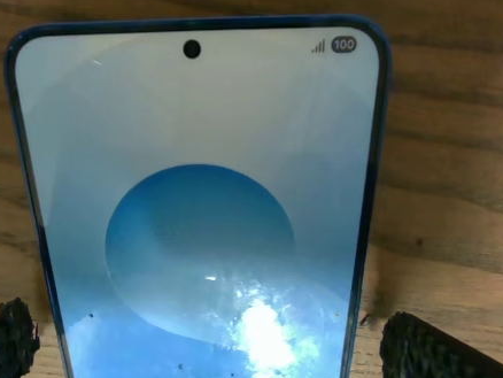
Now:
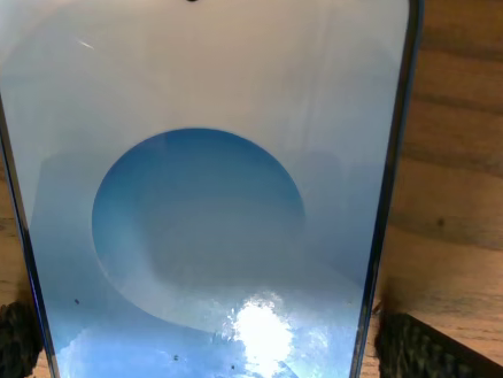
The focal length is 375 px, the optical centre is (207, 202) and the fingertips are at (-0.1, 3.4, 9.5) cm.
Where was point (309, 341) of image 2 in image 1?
[301, 351]
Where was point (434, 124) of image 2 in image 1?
[409, 156]
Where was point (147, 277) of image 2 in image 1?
[153, 293]
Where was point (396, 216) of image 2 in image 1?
[379, 237]
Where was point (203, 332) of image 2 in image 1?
[205, 343]
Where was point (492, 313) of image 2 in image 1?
[470, 323]
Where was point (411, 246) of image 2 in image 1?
[394, 263]
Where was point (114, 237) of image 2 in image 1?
[125, 256]
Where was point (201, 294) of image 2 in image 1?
[202, 308]
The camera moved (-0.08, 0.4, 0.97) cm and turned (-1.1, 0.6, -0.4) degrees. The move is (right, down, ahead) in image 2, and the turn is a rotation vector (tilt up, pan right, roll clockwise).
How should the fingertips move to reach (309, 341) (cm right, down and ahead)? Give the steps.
In image 1: (301, 351)
Lens distortion: small
Without the rotation = (301, 351) rotated by (1.1, -0.6, 0.4) degrees = (295, 343)
Shift in x = 295 - 309 = -14 px
Pixels from centre = 295 - 207 = 88 px
Depth = (focal length * move right - pixels from centre * move ahead) / shift = (375 * (-0.08) - 88 * 0.97) / (-14) = (-30 - 85.36) / (-14) = -115.36 / (-14) = 8.2 cm
Right of the camera = (x - centre x) * depth / focal length = (309 - 207) * 8.2 / 375 = 2.2 cm
Down from the camera = (y - centre y) * depth / focal length = (341 - 202) * 8.2 / 375 = 3.0 cm
From the fingertips = (right, down, depth) - fingertips = (2.2, 3.0, 8.2) - (-0.1, 3.4, 9.5) = (2.3, -0.4, -1.3) cm
Between the fingers? maybe
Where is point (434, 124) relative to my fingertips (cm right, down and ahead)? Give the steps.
In image 1: (409, 156)
Lens distortion: small
Without the rotation = (409, 156) rotated by (1.1, -0.6, 0.4) degrees = (405, 150)
Shift in x = 405 - 434 = -29 px
Pixels from centre = 405 - 207 = 198 px
Depth = (focal length * move right - pixels from centre * move ahead) / shift = (375 * (-0.08) - 198 * 0.97) / (-29) = (-30 - 192.06) / (-29) = -222.06 / (-29) = 7.7 cm
Right of the camera = (x - centre x) * depth / focal length = (434 - 207) * 7.7 / 375 = 4.7 cm
Down from the camera = (y - centre y) * depth / focal length = (124 - 202) * 7.7 / 375 = -1.6 cm
From the fingertips = (right, down, depth) - fingertips = (4.7, -1.6, 7.7) - (-0.1, 3.4, 9.5) = (4.8, -5.0, -1.8) cm
Between the fingers? no
